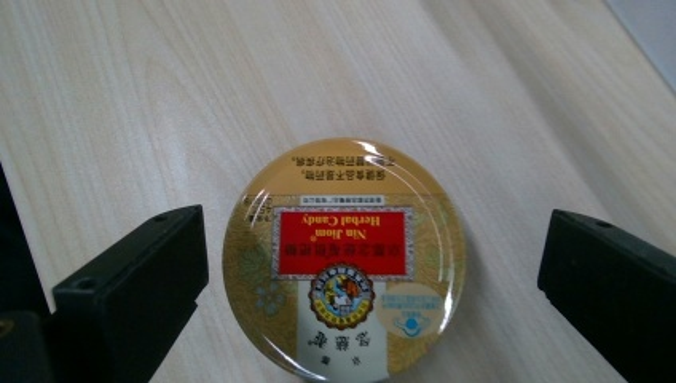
the spot at (228,275) camera distance: 100 millimeters
the spot at (195,264) depth value: 80 millimeters
farther item, the spot at (445,224) vs the spot at (628,366): The spot at (445,224)
the spot at (563,366) depth (from camera): 113 millimeters
the spot at (389,150) depth (from camera): 105 millimeters
sensor-to-spot at (404,179) distance: 103 millimeters
the spot at (389,150)–the spot at (563,366) distance: 91 millimeters
